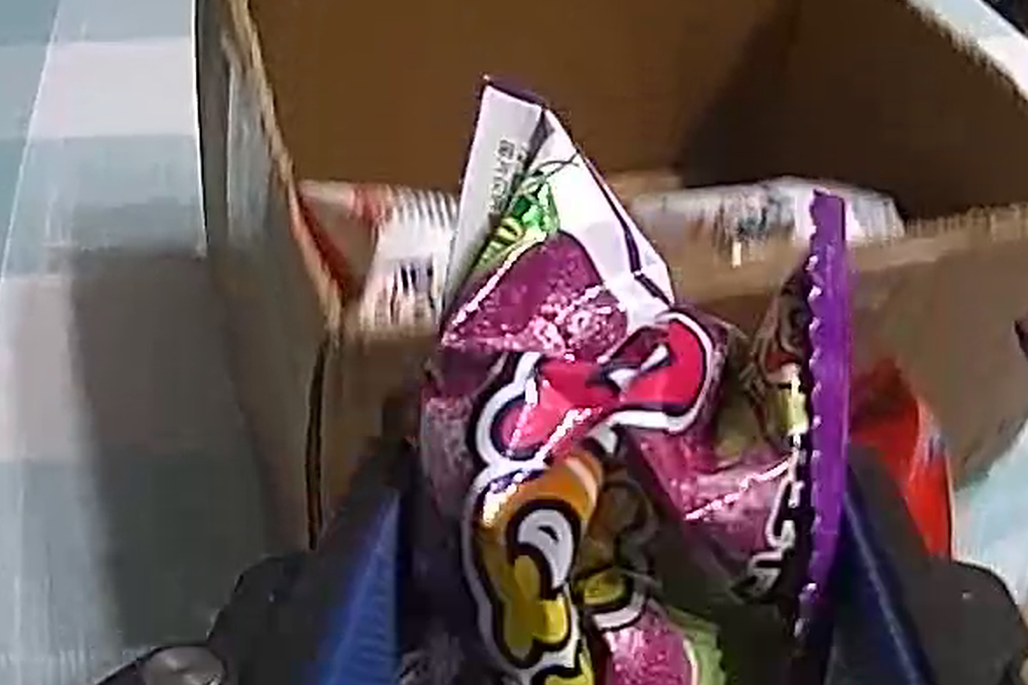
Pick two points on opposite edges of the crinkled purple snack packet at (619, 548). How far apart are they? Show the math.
Real span: about 3.9 cm
Endpoints: (430, 511), (821, 589)
Span in pixels = sqrt((821 - 430)^2 + (589 - 511)^2) = 399 px
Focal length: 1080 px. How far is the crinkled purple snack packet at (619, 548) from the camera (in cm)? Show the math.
Distance = focal length * real span / span in pixels = 1080 * 3.9 / 399 = 10.6 cm
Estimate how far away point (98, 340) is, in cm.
37.1
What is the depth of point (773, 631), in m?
0.10
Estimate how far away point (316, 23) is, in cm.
38.3
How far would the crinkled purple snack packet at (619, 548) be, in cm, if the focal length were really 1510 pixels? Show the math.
Distance = focal length * real span / span in pixels = 1510 * 3.9 / 399 = 14.8 cm
